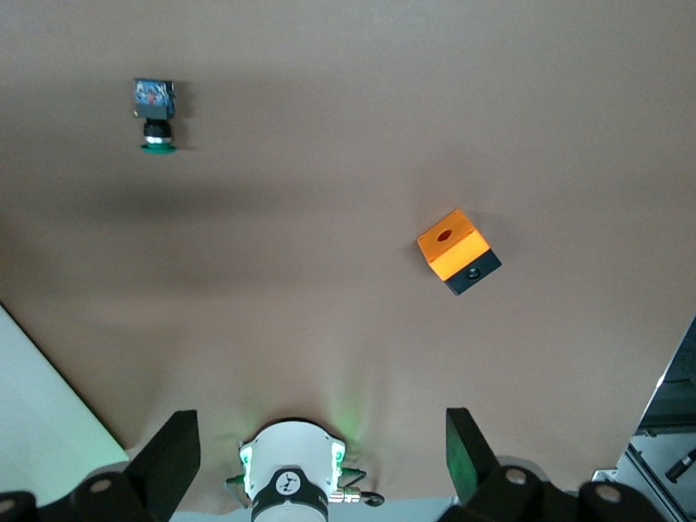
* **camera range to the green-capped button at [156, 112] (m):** 0.459
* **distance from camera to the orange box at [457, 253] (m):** 0.520
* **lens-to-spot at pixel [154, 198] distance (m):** 0.533
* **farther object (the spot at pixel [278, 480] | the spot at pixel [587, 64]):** spot at pixel [278, 480]
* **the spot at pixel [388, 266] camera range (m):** 0.607
